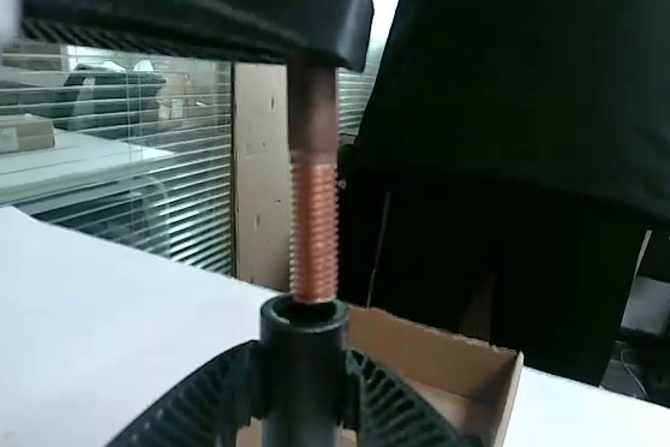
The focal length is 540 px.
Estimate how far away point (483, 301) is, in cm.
90.5
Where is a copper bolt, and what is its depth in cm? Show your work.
Pixel: (312, 123)
Edge pixels: (312, 67), (312, 302)
Size in pixels = 302 − 67 = 235 px
Physical size ≈ 5.0 cm
Depth = focal length × physical size ÷ size in pixels = 540 × 5.0 ÷ 235 = 11.5 cm
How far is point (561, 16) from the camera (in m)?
0.652
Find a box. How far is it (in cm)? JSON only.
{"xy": [467, 377], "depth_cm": 42.4}
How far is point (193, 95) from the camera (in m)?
1.087
